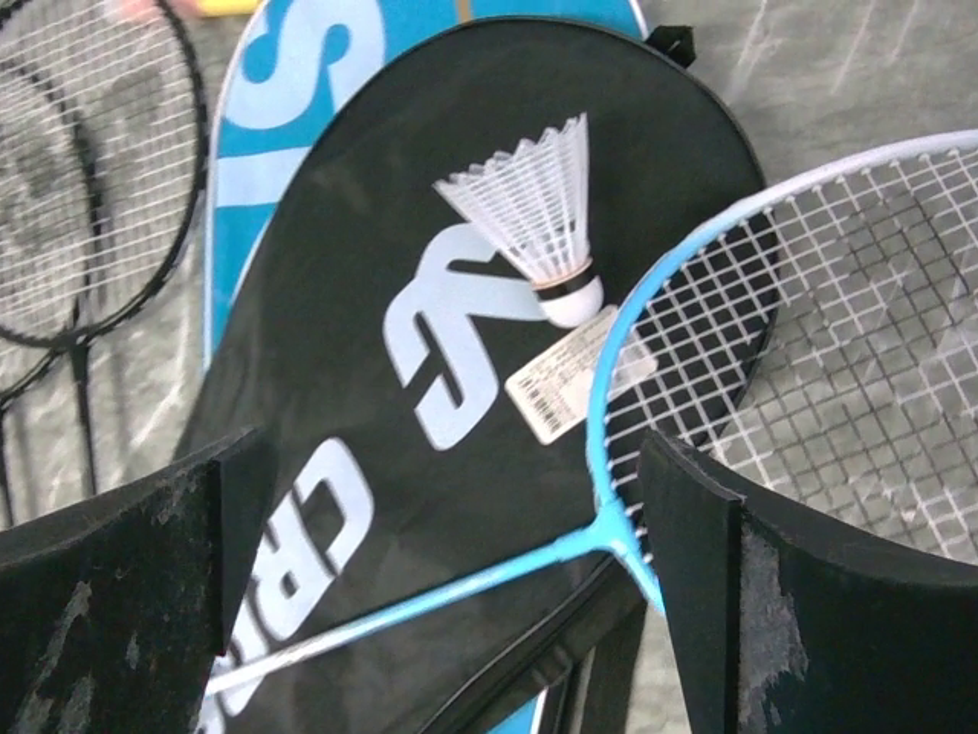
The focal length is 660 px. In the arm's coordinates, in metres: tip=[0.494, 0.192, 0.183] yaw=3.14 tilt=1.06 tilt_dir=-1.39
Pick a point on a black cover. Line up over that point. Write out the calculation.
Black cover: pixel (477, 493)
Going straight down, the gripper lands at: (572, 459)
Offset right in the picture ≈ -0.043 m
Offset up in the picture ≈ -0.014 m
Picture right, in the arm's axes = (cos(yaw), sin(yaw)) = (cos(3.14), sin(3.14)) = (-1.000, 0.002)
Picture up, in the arm's axes = (-sin(yaw), cos(yaw)) = (-0.002, -1.000)
Move = offset right × picture right + offset up × picture up = -0.043 × (-1.000, 0.002) + (-0.014) × (-0.002, -1.000) = (0.043, 0.014) m
New position = tip + move = (0.494, 0.192) + (0.043, 0.014) = (0.537, 0.206) m
Length of the move = √(0.043² + 0.014²) = 0.045 m
Lined up before the move (within 0.02 m)? 0.045 ≥ 0.02, so no
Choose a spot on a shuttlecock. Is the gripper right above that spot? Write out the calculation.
Shuttlecock: pixel (517, 194)
Going straight down, the gripper lands at: (572, 459)
Offset right in the picture ≈ -0.008 m
Offset up in the picture ≈ 0.096 m
Picture right, in the arm's axes = (cos(yaw), sin(yaw)) = (cos(3.14), sin(3.14)) = (-1.000, 0.002)
Picture up, in the arm's axes = (-sin(yaw), cos(yaw)) = (-0.002, -1.000)
Move = offset right × picture right + offset up × picture up = -0.008 × (-1.000, 0.002) + 0.096 × (-0.002, -1.000) = (0.008, -0.096) m
New position = tip + move = (0.494, 0.192) + (0.008, -0.096) = (0.502, 0.096) m
Length of the move = √(0.008² + (-0.096)²) = 0.096 m
Lined up (within 0.02 m)? 0.096 ≥ 0.02, so no
